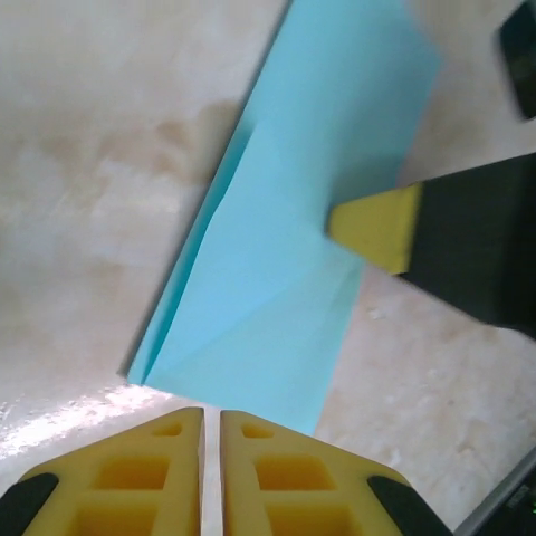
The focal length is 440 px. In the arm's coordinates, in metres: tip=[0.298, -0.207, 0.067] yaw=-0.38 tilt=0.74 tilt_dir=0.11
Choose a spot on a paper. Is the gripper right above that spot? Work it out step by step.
Paper: at (296, 258)
Where the gripper would land: (103, 365)
Error right in the picture ≈ 0.084 m
Error up in the picture ≈ 0.028 m
Picture right, in the arm's axes = (cos(yaw), sin(yaw)) = (cos(-0.38), sin(-0.38)) = (0.929, -0.371)
Picture up, in the arm's axes = (-sin(yaw), cos(yaw)) = (0.371, 0.929)
Move = error right × picture right + error up × picture up = 0.084 × (0.929, -0.371) + 0.028 × (0.371, 0.929) = (0.088, -0.005) m
Target = tip + move = (0.298, -0.207) + (0.088, -0.005) = (0.386, -0.212) m
Distance to move = √(0.088² + (-0.005)²) = 0.088 m
Lined up (within 0.02 m)? 0.088 ≥ 0.02, so no
